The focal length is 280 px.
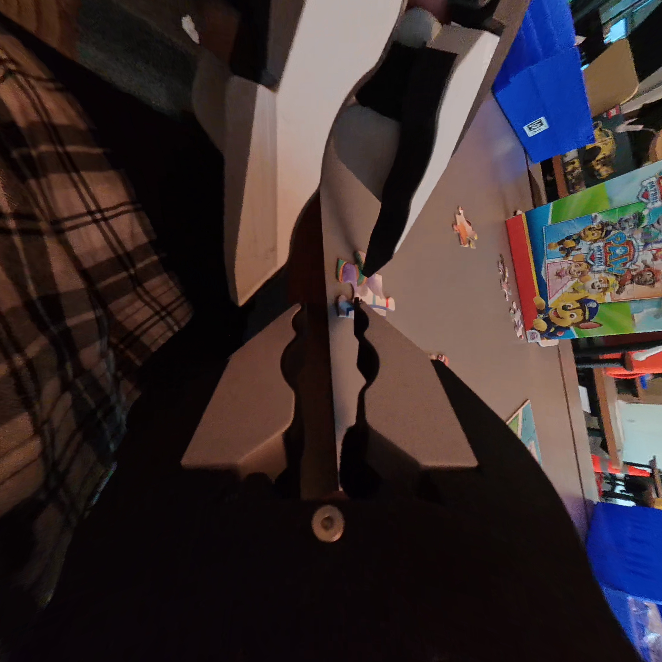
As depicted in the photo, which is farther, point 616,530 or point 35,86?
point 616,530

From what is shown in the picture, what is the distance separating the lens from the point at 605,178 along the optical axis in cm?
152.7

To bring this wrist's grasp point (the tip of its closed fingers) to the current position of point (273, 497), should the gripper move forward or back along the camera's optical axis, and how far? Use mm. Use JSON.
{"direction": "back", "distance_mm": 96}

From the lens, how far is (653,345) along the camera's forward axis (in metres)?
1.075

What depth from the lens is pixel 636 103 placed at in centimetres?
187.4

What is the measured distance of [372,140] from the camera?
0.129m

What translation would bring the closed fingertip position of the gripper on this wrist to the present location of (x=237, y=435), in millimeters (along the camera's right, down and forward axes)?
(-24, 41, -84)

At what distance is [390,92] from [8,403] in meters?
0.172

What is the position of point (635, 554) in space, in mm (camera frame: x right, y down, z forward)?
(450, 330, 410)

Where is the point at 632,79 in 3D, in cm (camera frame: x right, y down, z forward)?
(151.8, -126.6, 139.6)

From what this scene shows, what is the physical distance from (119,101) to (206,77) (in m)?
0.200

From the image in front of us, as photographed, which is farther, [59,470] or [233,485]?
[59,470]

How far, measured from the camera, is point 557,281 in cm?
36.2

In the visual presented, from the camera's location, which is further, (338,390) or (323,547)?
(338,390)

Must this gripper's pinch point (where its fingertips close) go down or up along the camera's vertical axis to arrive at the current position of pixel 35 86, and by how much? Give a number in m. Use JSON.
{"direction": "up", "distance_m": 0.119}

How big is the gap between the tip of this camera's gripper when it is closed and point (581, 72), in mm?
589

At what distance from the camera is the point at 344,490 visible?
5.24 inches

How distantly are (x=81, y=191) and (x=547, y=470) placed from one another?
1.816ft

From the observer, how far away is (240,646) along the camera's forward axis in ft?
0.122

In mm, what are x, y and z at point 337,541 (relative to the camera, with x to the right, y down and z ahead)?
(1, 36, 48)

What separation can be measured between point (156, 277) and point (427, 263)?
0.206 m

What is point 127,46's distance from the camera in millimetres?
766

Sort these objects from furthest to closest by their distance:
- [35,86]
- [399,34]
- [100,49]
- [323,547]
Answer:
[100,49], [35,86], [399,34], [323,547]

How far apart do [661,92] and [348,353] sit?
2.807 m

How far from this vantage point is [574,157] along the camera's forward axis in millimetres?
1598

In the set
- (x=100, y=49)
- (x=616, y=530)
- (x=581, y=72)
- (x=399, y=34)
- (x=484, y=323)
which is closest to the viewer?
(x=399, y=34)

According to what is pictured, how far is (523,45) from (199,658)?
2.211ft
